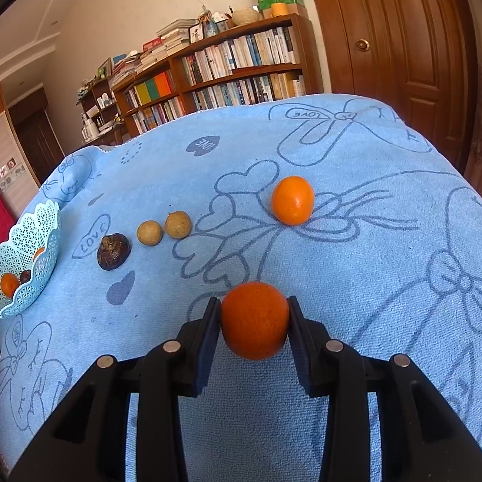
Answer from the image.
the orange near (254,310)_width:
1.2 inches
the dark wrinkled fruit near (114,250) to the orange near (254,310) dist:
6.7 inches
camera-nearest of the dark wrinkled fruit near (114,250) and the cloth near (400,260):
the cloth
